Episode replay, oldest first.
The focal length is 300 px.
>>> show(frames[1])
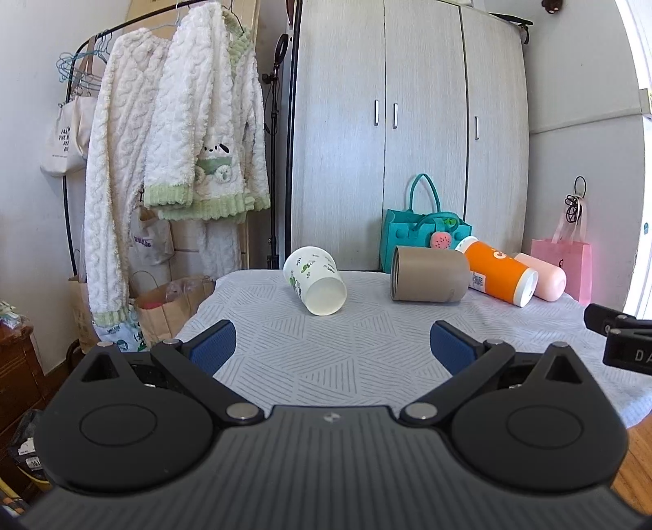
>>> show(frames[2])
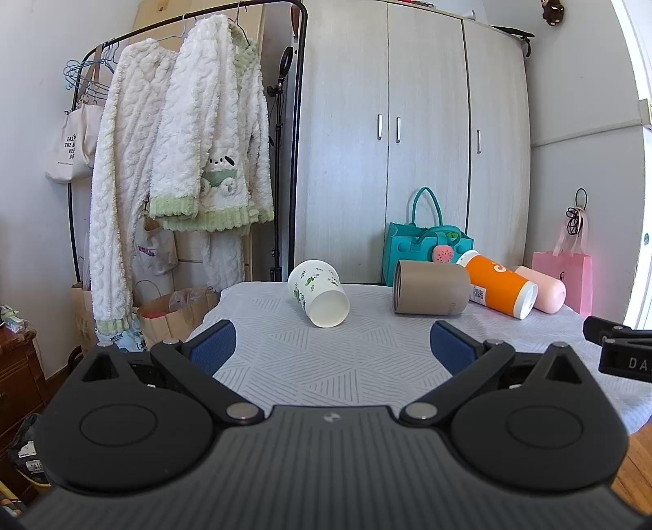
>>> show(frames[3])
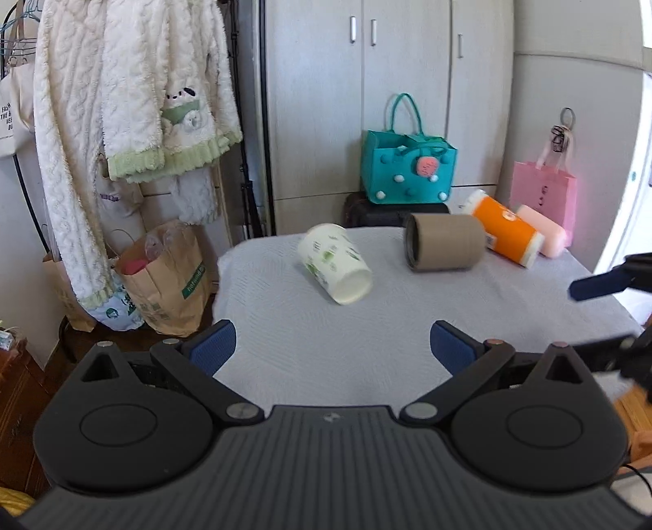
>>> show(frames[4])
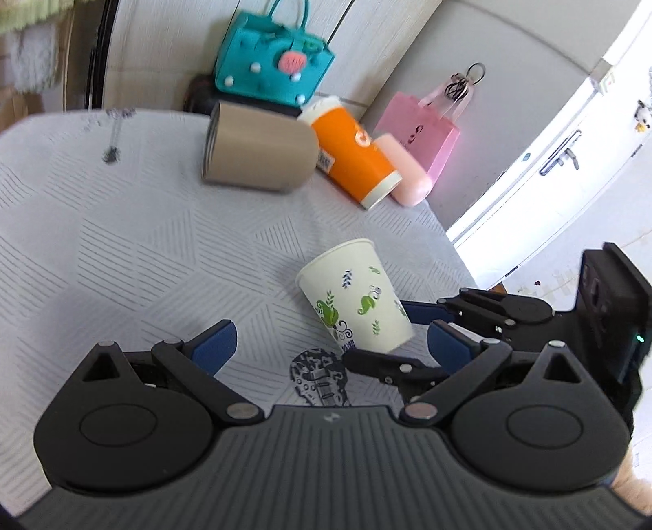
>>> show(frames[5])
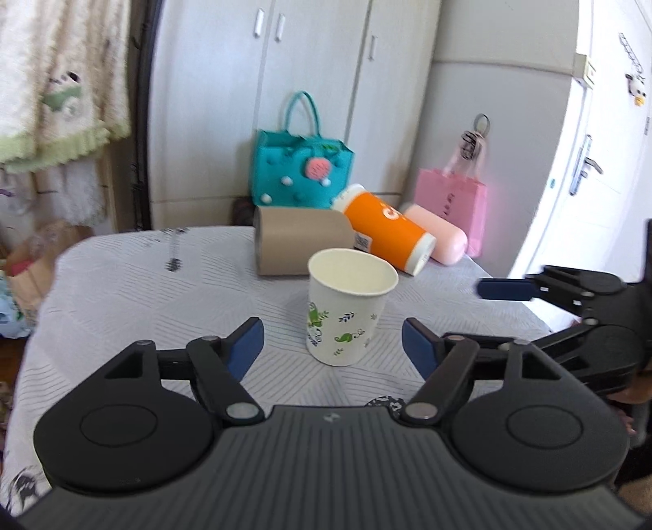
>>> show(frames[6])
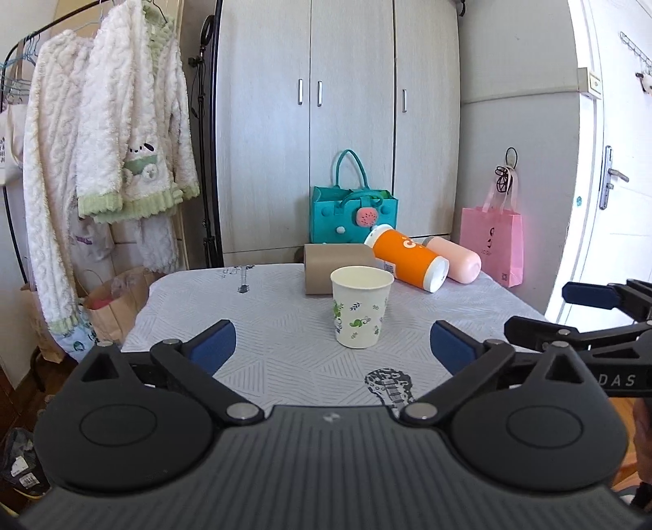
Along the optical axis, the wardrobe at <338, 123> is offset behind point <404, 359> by 74.4 centimetres.
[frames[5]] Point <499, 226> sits 87.8 centimetres from the camera.
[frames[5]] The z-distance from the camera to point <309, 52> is 84.0 centimetres.
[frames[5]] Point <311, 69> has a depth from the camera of 87.5 centimetres.
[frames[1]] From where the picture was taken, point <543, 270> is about 40.1 centimetres away.
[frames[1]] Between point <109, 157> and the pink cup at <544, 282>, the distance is 104.3 centimetres.
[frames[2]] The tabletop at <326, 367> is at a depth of 27.5 centimetres.
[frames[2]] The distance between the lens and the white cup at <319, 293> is 34.8 centimetres.
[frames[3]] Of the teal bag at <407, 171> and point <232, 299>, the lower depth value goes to point <232, 299>.
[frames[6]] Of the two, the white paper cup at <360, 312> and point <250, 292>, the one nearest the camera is the white paper cup at <360, 312>.
